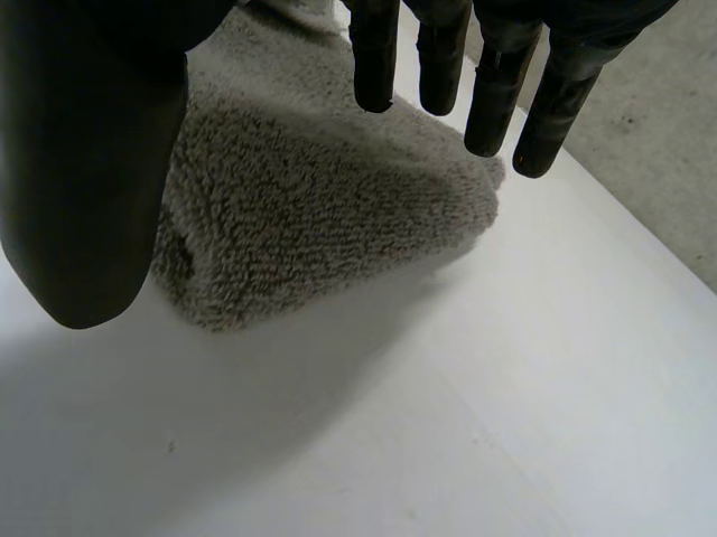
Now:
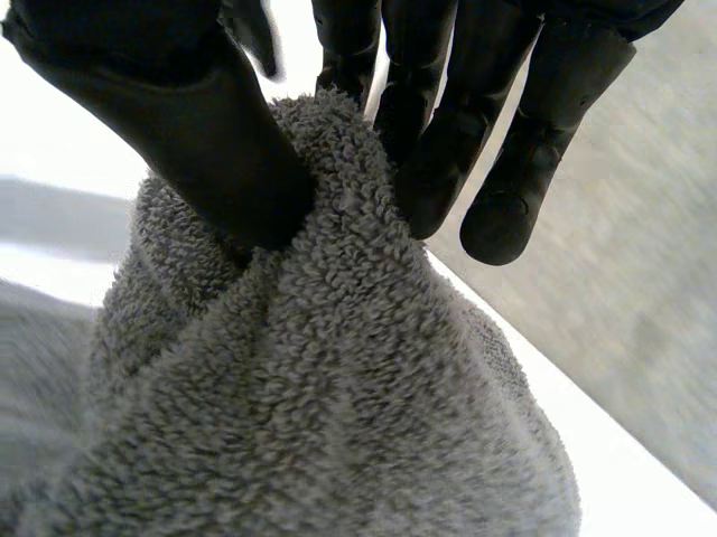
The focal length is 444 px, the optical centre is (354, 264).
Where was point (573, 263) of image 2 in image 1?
out of view
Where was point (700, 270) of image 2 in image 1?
out of view
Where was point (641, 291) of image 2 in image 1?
out of view
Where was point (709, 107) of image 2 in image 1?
out of view
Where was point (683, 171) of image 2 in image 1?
out of view
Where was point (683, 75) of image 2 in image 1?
out of view
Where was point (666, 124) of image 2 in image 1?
out of view
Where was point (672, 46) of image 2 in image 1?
out of view
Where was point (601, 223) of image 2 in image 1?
out of view
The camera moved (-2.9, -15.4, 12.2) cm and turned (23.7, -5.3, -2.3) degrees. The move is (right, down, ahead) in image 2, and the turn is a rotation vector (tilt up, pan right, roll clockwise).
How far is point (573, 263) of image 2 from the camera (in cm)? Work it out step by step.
Match in image 1: out of view, so can't triangulate
Depth by eye: about 58.8 cm
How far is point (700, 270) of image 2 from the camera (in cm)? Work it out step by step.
Match in image 1: out of view, so can't triangulate
Depth by eye: about 49.7 cm
